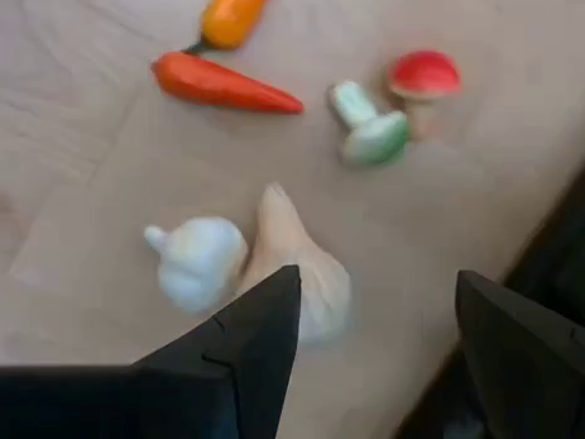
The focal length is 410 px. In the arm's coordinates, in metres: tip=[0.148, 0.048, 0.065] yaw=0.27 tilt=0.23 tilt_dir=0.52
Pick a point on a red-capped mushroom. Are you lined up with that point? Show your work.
Red-capped mushroom: pixel (425, 77)
Spot straight below the gripper: (332, 209)
Error right in the picture ≈ 0.031 m
Error up in the picture ≈ 0.053 m
Picture right, in the arm's axes = (cos(yaw), sin(yaw)) = (cos(0.27), sin(0.27)) = (0.964, 0.267)
Picture up, in the arm's axes = (-sin(yaw), cos(yaw)) = (-0.267, 0.964)
Move = error right × picture right + error up × picture up = 0.031 × (0.964, 0.267) + 0.053 × (-0.267, 0.964) = (0.016, 0.059) m
Goal = tip + move = (0.148, 0.048) + (0.016, 0.059) = (0.164, 0.107) m
Length of the move = √(0.016² + 0.059²) = 0.061 m
Lined up (within 0.02 m)? 0.061 ≥ 0.02, so no
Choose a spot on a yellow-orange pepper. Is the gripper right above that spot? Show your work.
Yellow-orange pepper: pixel (231, 15)
Spot straight below the gripper: (332, 209)
Error right in the picture ≈ -0.036 m
Error up in the picture ≈ 0.073 m
Picture right, in the arm's axes = (cos(yaw), sin(yaw)) = (cos(0.27), sin(0.27)) = (0.964, 0.267)
Picture up, in the arm's axes = (-sin(yaw), cos(yaw)) = (-0.267, 0.964)
Move = error right × picture right + error up × picture up = -0.036 × (0.964, 0.267) + 0.073 × (-0.267, 0.964) = (-0.054, 0.061) m
Goal = tip + move = (0.148, 0.048) + (-0.054, 0.061) = (0.094, 0.109) m
Length of the move = √((-0.054)² + 0.061²) = 0.081 m
Lined up (within 0.02 m)? 0.081 ≥ 0.02, so no
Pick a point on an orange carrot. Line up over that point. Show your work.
Orange carrot: pixel (192, 77)
Spot straight below the gripper: (332, 209)
Error right in the picture ≈ -0.051 m
Error up in the picture ≈ 0.052 m
Picture right, in the arm's axes = (cos(yaw), sin(yaw)) = (cos(0.27), sin(0.27)) = (0.964, 0.267)
Picture up, in the arm's axes = (-sin(yaw), cos(yaw)) = (-0.267, 0.964)
Move = error right × picture right + error up × picture up = -0.051 × (0.964, 0.267) + 0.052 × (-0.267, 0.964) = (-0.063, 0.037) m
Goal = tip + move = (0.148, 0.048) + (-0.063, 0.037) = (0.085, 0.085) m
Length of the move = √((-0.063)² + 0.037²) = 0.073 m
Lined up to begin with (within 0.02 m)? 0.073 ≥ 0.02, so no
